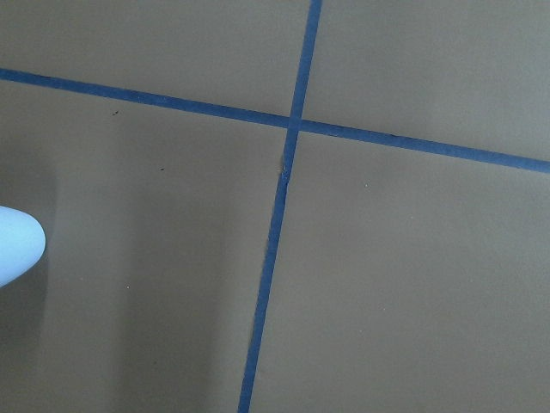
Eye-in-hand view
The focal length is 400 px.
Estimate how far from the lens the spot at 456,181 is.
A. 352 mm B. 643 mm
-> A
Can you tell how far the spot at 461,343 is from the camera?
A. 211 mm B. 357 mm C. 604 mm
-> B
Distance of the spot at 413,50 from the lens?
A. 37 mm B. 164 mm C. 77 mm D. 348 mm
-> D
